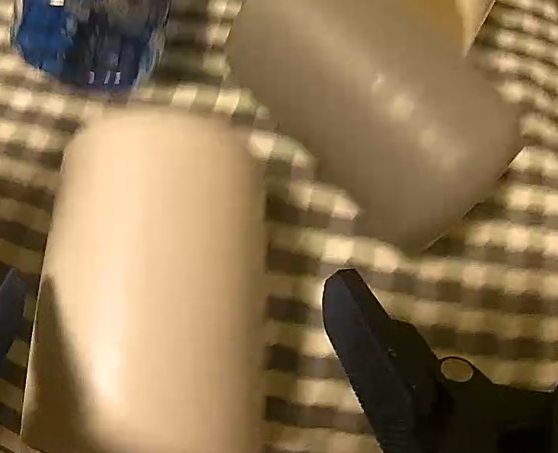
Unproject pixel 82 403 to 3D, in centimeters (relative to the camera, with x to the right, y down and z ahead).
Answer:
(-4.1, 4.1, 9.4)

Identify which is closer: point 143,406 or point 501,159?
point 143,406

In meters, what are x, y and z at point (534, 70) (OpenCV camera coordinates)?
(0.145, -0.076, 0.221)

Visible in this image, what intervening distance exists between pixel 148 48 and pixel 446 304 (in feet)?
0.532

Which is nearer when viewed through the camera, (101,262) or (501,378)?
(101,262)

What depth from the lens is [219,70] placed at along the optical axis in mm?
211

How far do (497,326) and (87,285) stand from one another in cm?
15.9

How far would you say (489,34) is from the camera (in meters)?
0.226

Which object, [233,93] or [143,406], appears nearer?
[143,406]

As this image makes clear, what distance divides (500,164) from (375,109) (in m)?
0.045

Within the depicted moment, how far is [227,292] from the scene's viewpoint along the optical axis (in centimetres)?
11.4

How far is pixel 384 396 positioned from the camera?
0.085 m

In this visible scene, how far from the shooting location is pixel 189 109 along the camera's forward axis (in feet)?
0.667

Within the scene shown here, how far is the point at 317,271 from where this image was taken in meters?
0.184

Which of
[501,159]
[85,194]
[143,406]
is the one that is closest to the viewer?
[143,406]

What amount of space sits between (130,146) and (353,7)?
8.9cm

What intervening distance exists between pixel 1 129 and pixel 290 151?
0.452 ft

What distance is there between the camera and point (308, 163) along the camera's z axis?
198 millimetres

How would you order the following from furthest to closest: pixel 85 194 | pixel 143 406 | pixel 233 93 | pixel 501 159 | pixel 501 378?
pixel 233 93
pixel 501 378
pixel 501 159
pixel 85 194
pixel 143 406

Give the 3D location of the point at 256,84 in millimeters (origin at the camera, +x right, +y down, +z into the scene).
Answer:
(-8, -52, 168)

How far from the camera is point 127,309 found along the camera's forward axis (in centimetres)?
10.1

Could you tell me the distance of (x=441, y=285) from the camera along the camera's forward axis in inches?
7.28
